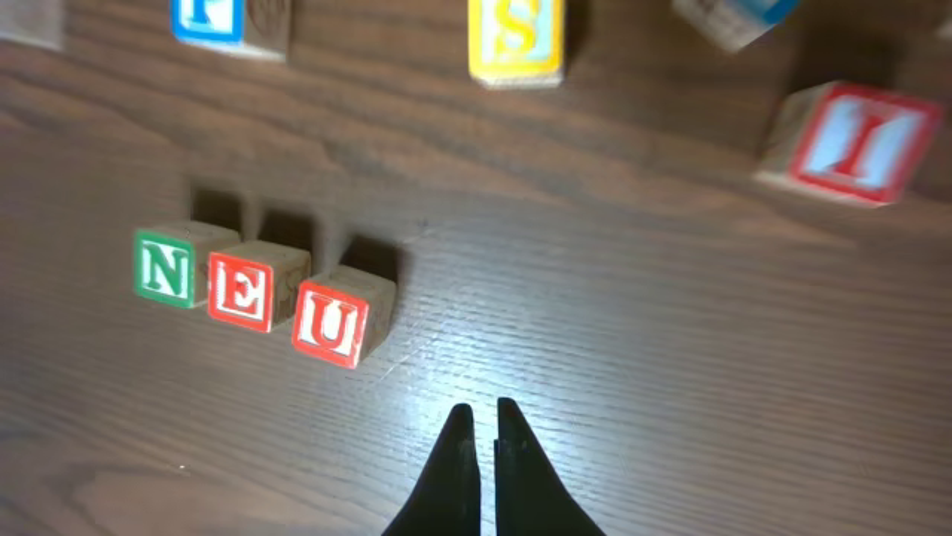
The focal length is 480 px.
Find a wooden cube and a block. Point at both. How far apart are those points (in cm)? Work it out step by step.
Wooden cube: pixel (854, 131), depth ≈ 13.9 cm
Block: pixel (173, 246), depth ≈ 20.1 cm
Offset in the image plane ≈ 23.8 cm
Depth offset = 20.1 − 13.9 = 6.2 cm
Distance = √(offset in the image plane² + depth offset²) = √(23.8² + 6.2²) = 24.6 cm
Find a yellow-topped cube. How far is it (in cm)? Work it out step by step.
Position in the image: (516, 27)
Opposite edges: (469, 43), (563, 43)
Size in pixels = 563 − 469 = 94 px
True size ≈ 3.0 cm
Distance = focal length × true size / size in pixels = 480 × 3.0 / 94 = 15.3 cm
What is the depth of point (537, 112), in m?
0.186
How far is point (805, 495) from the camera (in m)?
0.194
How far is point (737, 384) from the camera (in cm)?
19.1
